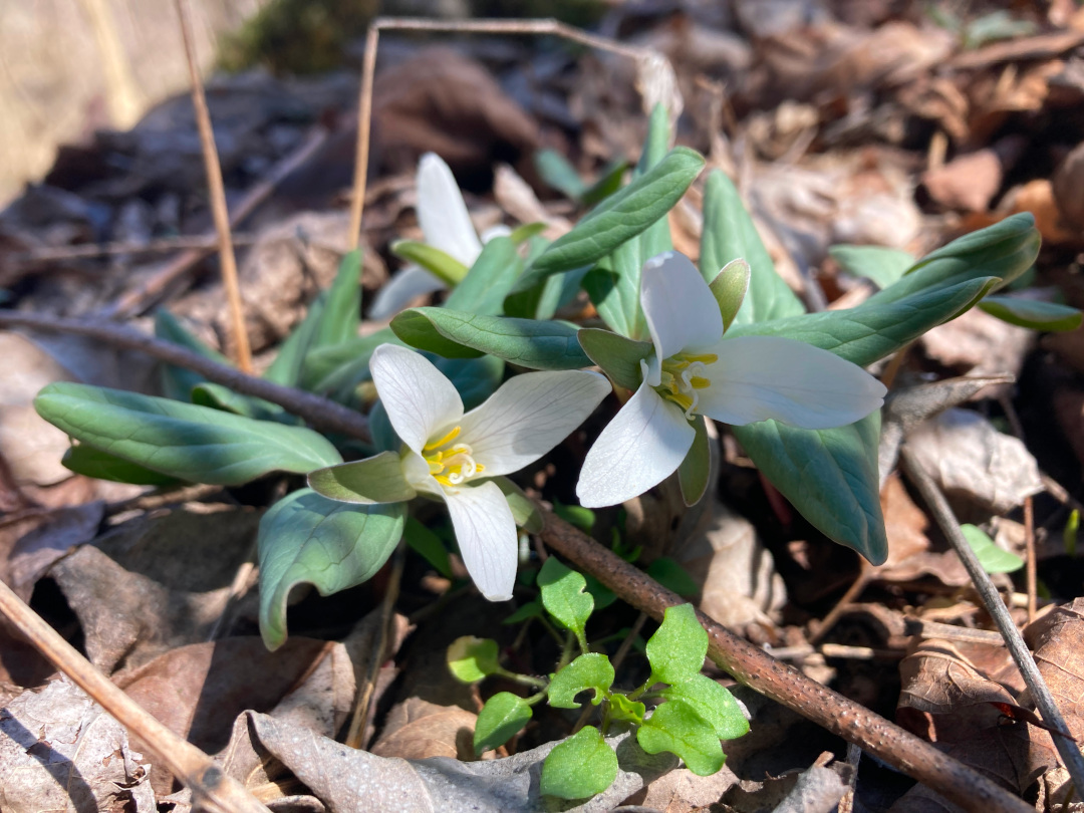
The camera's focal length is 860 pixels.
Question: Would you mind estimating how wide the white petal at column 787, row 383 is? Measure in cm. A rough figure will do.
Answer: approximately 1 centimeter

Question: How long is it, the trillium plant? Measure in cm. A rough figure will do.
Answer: approximately 15 centimeters

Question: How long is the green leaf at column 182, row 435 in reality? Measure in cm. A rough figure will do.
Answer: approximately 5 centimeters

